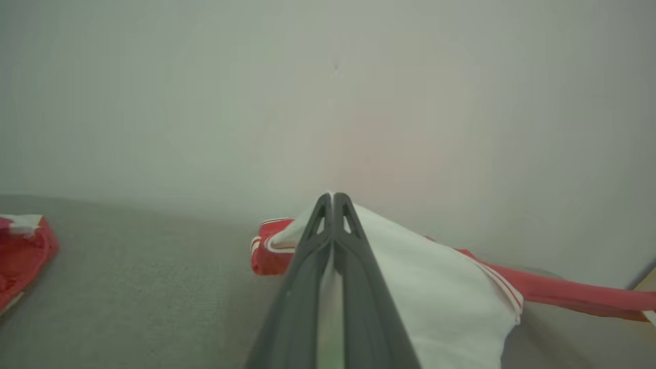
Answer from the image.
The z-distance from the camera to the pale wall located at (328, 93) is 0.44 metres.
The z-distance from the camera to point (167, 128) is 0.41 metres.
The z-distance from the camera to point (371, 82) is 0.44 metres.
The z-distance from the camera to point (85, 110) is 0.38 metres.
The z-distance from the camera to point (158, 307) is 0.20 metres.
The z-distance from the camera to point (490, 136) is 0.54 metres.
